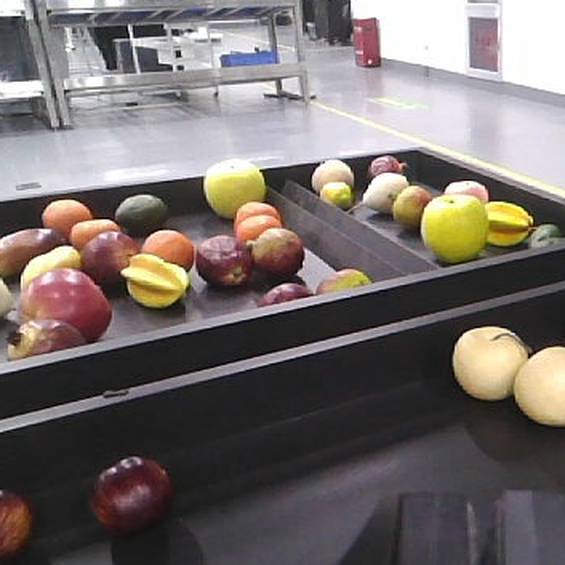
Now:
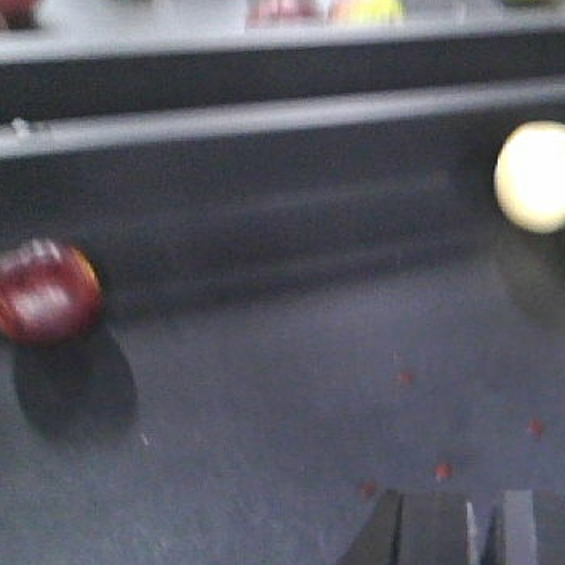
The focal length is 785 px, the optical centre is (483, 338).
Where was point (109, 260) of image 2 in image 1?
[173, 476]
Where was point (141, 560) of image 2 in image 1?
out of view
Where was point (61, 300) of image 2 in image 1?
[146, 492]
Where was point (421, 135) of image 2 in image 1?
[394, 352]
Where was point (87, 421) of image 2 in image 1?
out of view
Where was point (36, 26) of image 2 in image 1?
[105, 339]
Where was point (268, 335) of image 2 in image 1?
[296, 501]
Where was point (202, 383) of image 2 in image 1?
[251, 539]
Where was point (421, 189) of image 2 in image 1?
[401, 392]
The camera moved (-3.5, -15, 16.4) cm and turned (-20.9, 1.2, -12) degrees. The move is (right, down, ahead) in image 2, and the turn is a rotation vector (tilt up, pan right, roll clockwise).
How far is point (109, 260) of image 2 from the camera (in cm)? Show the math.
Same point in image 1: (173, 476)
Lens distortion: small
With the camera's turn undone = (173, 476) rotated by (20.9, -1.2, 12) degrees = (156, 117)
Disparity in y = 117 - 260 = -143 px
Pixels from centre = 117 - 338 = -221 px
Depth = (focal length * move down - pixels from centre * move ahead) / disparity = (785 * (-15) - (-221) * 16.4) / (-143) = (-11775 - (-3624.4)) / (-143) = -8150.6 / (-143) = 57.0 cm
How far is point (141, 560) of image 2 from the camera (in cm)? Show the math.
Same point in image 1: out of view, so can't triangulate
Depth by eye ~ 42.2 cm
